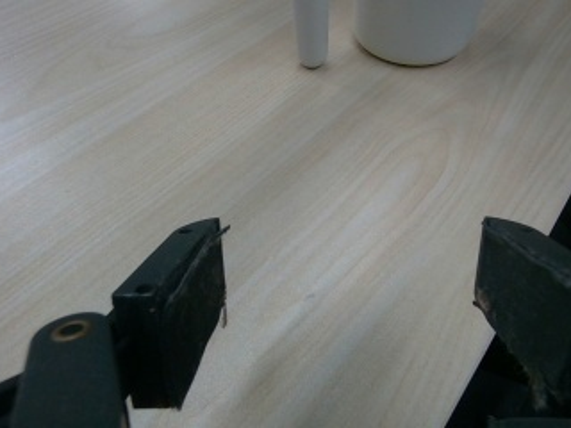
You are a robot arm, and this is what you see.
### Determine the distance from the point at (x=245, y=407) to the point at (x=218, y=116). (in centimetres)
13.8 cm.

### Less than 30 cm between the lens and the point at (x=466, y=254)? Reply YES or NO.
YES.

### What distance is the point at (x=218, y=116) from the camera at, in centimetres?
20.2 cm.

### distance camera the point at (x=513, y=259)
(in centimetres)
7.4 cm.

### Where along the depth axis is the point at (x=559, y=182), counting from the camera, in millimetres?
161 mm.

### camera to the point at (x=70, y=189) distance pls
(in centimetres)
18.0 cm.

